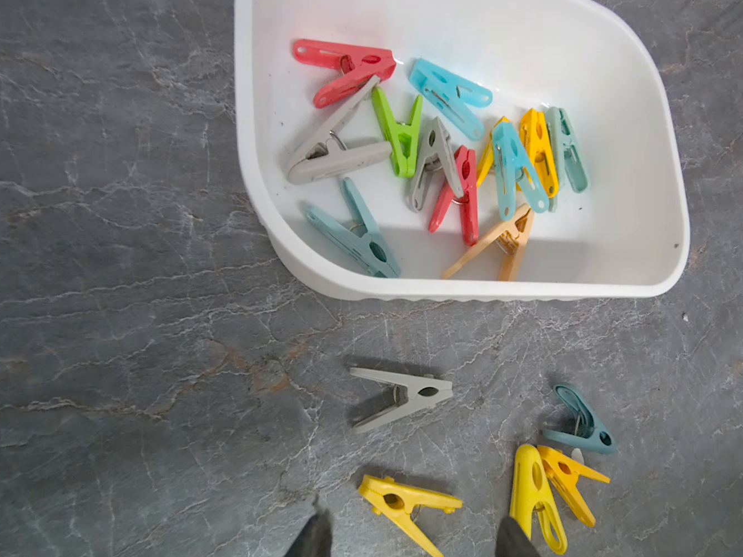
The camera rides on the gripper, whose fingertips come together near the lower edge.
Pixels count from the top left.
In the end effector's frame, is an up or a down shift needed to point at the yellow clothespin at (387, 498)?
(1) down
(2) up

(1) down

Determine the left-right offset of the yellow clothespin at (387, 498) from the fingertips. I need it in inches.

0.4 inches to the left

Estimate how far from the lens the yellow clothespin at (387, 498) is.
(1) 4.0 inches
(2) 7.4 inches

(2) 7.4 inches

